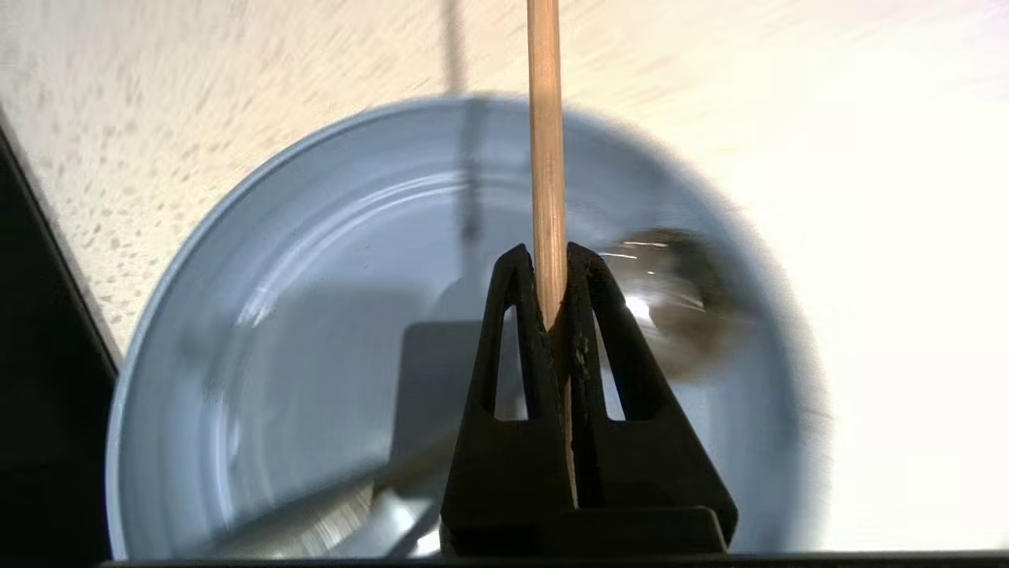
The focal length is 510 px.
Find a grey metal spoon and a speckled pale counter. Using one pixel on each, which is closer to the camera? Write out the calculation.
Grey metal spoon: pixel (670, 303), depth ≈ 16.6 cm
Speckled pale counter: pixel (158, 95), depth ≈ 19.4 cm
Depths: 16.6 < 19.4
Closer to the camera: grey metal spoon
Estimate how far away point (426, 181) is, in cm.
17.8
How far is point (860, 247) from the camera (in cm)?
19.0
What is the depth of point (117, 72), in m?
0.196
